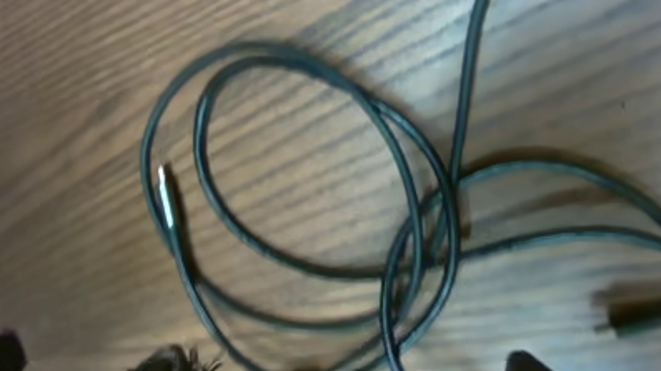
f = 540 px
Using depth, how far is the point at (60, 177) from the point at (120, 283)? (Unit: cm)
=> 6.4
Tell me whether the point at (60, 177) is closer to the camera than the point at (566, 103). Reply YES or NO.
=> NO.
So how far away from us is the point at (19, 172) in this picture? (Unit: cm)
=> 29.7
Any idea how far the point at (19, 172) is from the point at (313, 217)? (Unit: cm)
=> 17.1
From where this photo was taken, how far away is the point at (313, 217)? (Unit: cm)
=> 24.0
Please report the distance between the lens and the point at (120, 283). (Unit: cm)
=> 29.1
